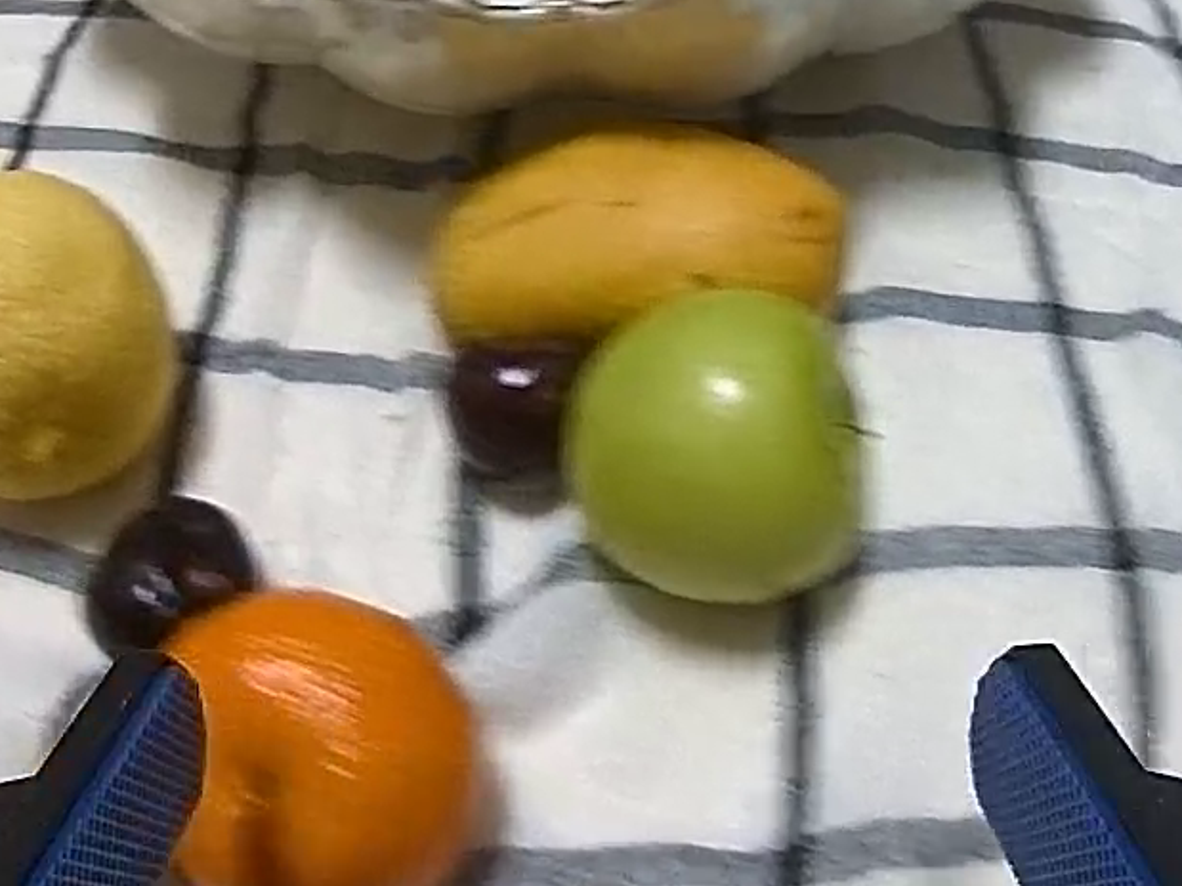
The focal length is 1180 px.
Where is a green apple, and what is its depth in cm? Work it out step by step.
Location: (717, 442)
Opposite edges: (712, 291), (712, 604)
Apparent size = 604 - 291 = 313 px
Physical size ≈ 4.8 cm
Distance = focal length · physical size / apparent size = 1180 · 4.8 / 313 = 18.1 cm
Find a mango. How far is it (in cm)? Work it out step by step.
Location: (640, 222)
Opposite edges: (427, 262), (845, 201)
Apparent size = √((845 - 427)² + (262 - 201)²) = 422 px
Physical size ≈ 7.7 cm
Distance = focal length · physical size / apparent size = 1180 · 7.7 / 422 = 21.5 cm
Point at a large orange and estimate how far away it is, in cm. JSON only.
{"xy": [331, 776], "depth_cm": 13.7}
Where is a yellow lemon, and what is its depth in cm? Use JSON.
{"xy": [29, 337], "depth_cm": 17.2}
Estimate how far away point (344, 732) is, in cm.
13.9
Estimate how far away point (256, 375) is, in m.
0.222
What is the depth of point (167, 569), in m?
0.172
